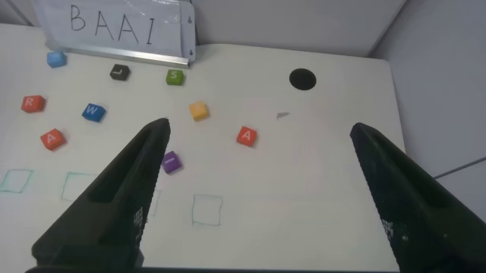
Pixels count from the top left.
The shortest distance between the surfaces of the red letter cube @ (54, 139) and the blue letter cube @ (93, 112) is 49 mm.
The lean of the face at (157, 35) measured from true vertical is 28°.
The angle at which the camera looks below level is 65°.
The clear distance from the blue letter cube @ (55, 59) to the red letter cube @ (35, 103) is 83 mm.
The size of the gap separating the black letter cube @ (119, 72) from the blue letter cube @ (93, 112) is 72 mm.
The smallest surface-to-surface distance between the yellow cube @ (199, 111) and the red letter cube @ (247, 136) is 73 mm.
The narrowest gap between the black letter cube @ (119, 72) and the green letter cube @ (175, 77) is 83 mm.
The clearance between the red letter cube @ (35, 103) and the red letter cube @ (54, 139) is 67 mm.
